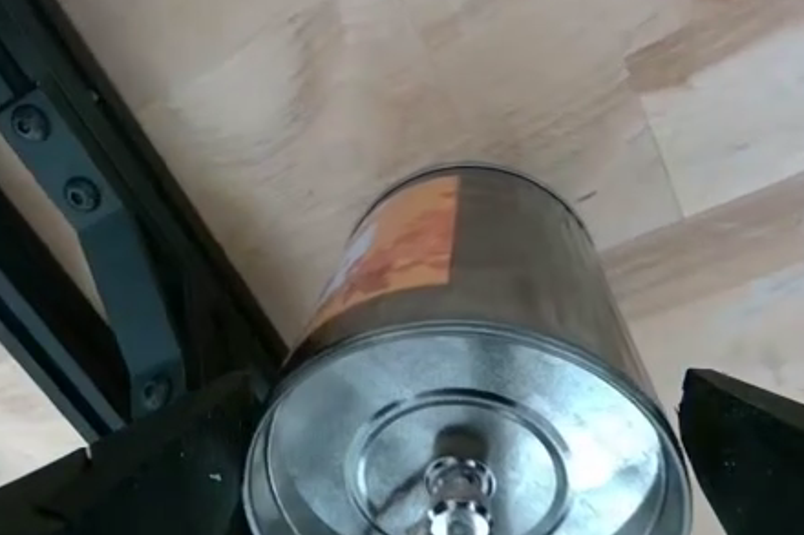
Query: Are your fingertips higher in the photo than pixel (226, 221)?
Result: No.
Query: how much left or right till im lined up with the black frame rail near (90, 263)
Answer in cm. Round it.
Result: Left 9 centimetres.
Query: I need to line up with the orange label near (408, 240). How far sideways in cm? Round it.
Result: Left 1 centimetre.
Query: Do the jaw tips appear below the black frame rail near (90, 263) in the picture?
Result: Yes.
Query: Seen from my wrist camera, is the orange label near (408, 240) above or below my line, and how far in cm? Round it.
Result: Up 2 centimetres.
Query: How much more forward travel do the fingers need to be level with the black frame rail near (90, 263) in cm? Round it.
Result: 5 centimetres.
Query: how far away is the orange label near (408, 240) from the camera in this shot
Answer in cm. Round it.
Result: 12 centimetres.
